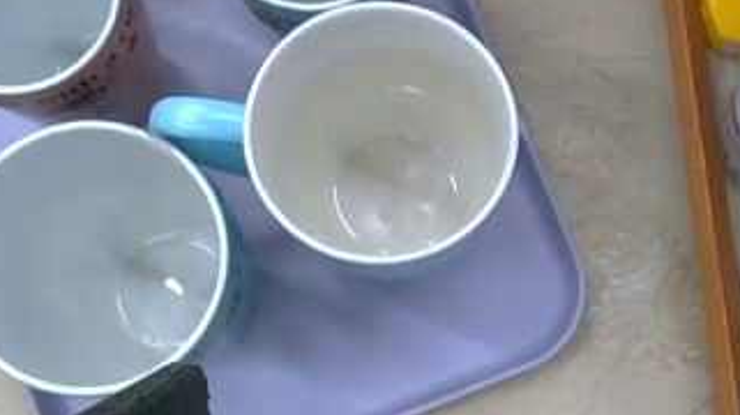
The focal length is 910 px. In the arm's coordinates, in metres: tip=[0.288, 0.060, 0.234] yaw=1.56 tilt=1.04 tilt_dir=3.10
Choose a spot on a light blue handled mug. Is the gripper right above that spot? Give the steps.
Light blue handled mug: pixel (93, 259)
Spot straight below the gripper: (451, 402)
Gap right in the image ~ -0.130 m
Gap up in the image ~ 0.051 m
Image right, in the arm's axes = (cos(yaw), sin(yaw)) = (cos(1.56), sin(1.56)) = (0.011, 1.000)
Image up, in the arm's axes = (-sin(yaw), cos(yaw)) = (-1.000, 0.011)
Move = gap right * image right + gap up * image up = -0.130 * (0.011, 1.000) + 0.051 * (-1.000, 0.011) = (-0.052, -0.129) m
New position = tip + move = (0.288, 0.060) + (-0.052, -0.129) = (0.236, -0.069) m
Distance to move = sqrt((-0.052)**2 + (-0.129)**2) = 0.139 m
Lined up (within 0.02 m)? 0.139 >= 0.02, so no
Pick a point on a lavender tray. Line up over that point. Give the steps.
Lavender tray: pixel (344, 356)
Spot straight below the gripper: (451, 402)
Gap right in the image ~ -0.043 m
Gap up in the image ~ 0.019 m
Image right, in the arm's axes = (cos(yaw), sin(yaw)) = (cos(1.56), sin(1.56)) = (0.011, 1.000)
Image up, in the arm's axes = (-sin(yaw), cos(yaw)) = (-1.000, 0.011)
Move = gap right * image right + gap up * image up = -0.043 * (0.011, 1.000) + 0.019 * (-1.000, 0.011) = (-0.019, -0.043) m
New position = tip + move = (0.288, 0.060) + (-0.019, -0.043) = (0.269, 0.017) m
Distance to move = sqrt((-0.019)**2 + (-0.043)**2) = 0.047 m
Lined up to begin with (within 0.02 m)? 0.047 >= 0.02, so no
